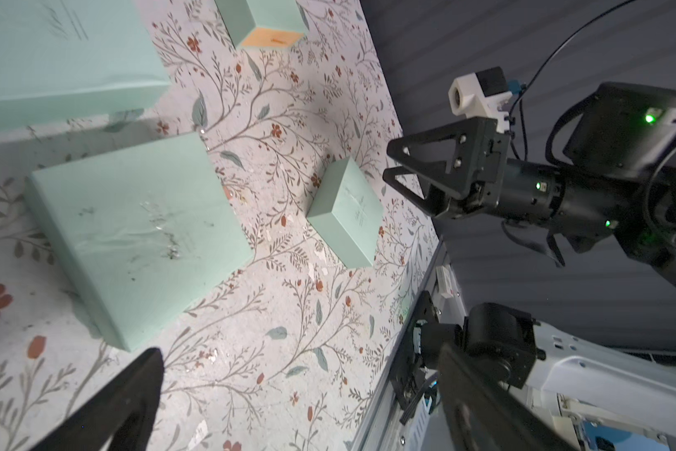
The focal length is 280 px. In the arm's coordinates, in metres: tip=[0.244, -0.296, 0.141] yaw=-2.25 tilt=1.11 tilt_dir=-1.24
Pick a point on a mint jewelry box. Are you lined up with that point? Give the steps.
Mint jewelry box: at (135, 215)
Spot straight below the gripper: (150, 345)
Error right in the image ≈ -0.034 m
Error up in the image ≈ 0.063 m
Image right, in the arm's axes = (cos(yaw), sin(yaw)) = (cos(-2.25), sin(-2.25)) = (-0.628, -0.778)
Image up, in the arm's axes = (-sin(yaw), cos(yaw)) = (0.778, -0.628)
Move = error right * image right + error up * image up = -0.034 * (-0.628, -0.778) + 0.063 * (0.778, -0.628) = (0.070, -0.013) m
Target = tip + move = (0.244, -0.296) + (0.070, -0.013) = (0.314, -0.309) m
Length of the move = sqrt(0.070^2 + (-0.013)^2) = 0.071 m
Lined up (within 0.02 m)? 0.071 >= 0.02, so no
